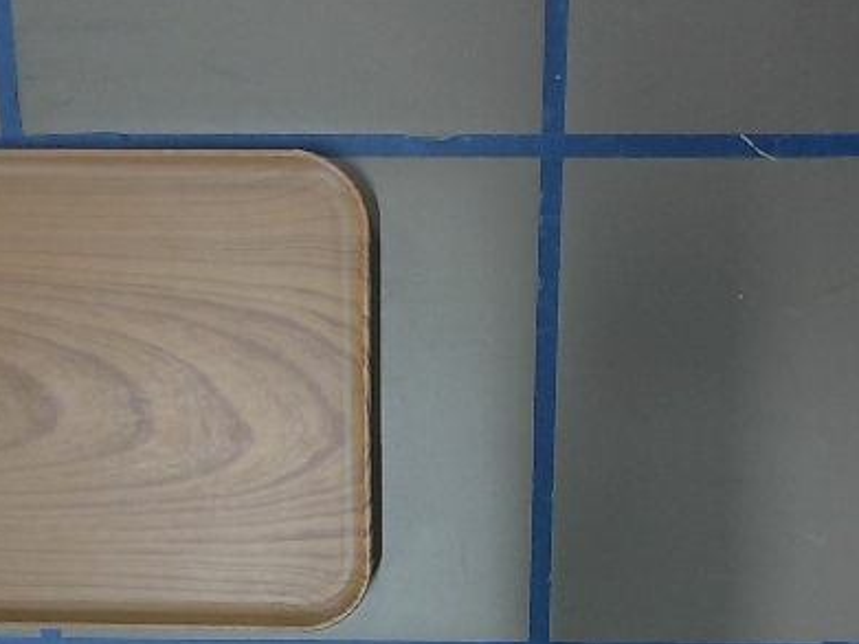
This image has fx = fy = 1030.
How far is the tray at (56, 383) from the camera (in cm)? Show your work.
True span ≈ 22.2 cm
Opposite edges: (57, 152), (57, 620)
Span in pixels = 620 − 152 = 468 px
Distance = focal length × true span ÷ span in pixels = 1030 × 22.2 ÷ 468 = 48.9 cm
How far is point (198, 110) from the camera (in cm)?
45.3
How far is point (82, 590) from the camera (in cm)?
49.9
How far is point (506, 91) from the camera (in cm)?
44.9
